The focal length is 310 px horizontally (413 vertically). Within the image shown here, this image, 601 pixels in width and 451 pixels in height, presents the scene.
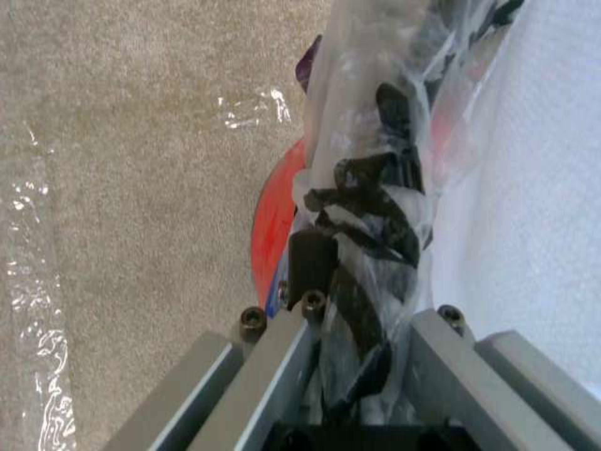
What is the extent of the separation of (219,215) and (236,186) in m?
0.038

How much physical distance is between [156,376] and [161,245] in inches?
4.58

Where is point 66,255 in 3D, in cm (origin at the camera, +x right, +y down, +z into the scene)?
(-26.2, 2.5, 34.0)

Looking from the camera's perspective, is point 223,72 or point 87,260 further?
point 223,72

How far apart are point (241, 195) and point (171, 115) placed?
118 mm

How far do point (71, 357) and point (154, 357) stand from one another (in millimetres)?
83

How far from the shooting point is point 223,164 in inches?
16.20

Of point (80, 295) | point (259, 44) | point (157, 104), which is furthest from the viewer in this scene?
point (259, 44)

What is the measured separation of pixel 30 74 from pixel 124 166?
13.2 centimetres

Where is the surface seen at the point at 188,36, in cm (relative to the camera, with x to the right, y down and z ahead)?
(-15.2, -19.7, 41.8)

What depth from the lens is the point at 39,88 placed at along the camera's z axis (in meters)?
0.356

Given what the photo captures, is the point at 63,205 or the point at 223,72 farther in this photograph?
the point at 223,72

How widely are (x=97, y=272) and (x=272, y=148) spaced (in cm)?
24.6

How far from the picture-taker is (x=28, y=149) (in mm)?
343

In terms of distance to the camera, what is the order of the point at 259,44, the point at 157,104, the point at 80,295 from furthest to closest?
the point at 259,44, the point at 157,104, the point at 80,295

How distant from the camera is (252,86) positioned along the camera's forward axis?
440 millimetres

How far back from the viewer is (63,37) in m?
0.371

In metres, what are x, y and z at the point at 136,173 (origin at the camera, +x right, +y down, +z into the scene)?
(-0.200, -0.049, 0.374)

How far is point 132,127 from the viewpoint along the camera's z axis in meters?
0.379

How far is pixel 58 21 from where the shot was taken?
0.374m

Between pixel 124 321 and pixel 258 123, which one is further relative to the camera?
pixel 258 123

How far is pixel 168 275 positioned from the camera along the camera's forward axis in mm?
373

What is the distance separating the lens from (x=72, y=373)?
1.085ft
